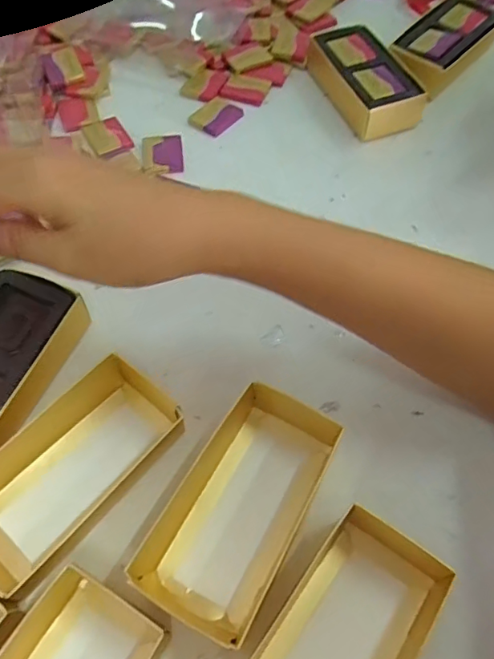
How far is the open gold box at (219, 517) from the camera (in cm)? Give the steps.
Edges: (303, 404), (176, 619)
True size ≈ 13.0 cm
Apparent size = √((303 − 176)² + (619 − 404)²) = 250 px
Focal length ≈ 520 px
Depth = focal length × true size ÷ apparent size = 520 × 13.0 ÷ 250 = 27.0 cm
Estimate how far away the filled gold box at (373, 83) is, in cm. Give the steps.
Edges: (327, 30), (403, 131)
True size ≈ 10.9 cm
Apparent size = √((403 − 327)² + (131 − 30)²) = 126 px
Depth = focal length × true size ÷ apparent size = 520 × 10.9 ÷ 126 = 45.0 cm
